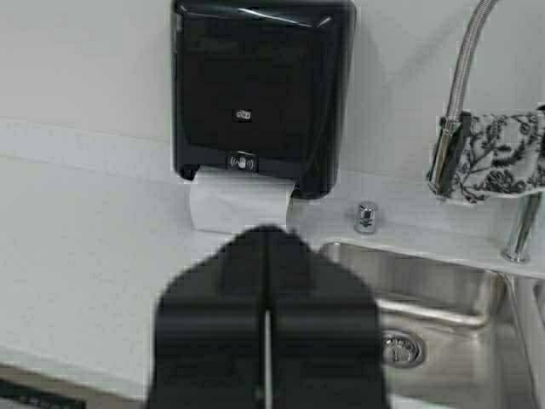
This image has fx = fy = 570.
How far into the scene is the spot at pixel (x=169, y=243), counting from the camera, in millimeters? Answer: approximately 1007 millimeters
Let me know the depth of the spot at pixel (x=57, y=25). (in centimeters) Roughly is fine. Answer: approximately 114 centimeters
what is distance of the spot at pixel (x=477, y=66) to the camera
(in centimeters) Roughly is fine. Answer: approximately 97 centimeters
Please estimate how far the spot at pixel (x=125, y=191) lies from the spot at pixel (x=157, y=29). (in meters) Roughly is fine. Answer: approximately 0.33 meters
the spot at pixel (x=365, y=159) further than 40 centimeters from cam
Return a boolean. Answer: true
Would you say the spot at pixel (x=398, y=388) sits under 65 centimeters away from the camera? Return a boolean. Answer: false
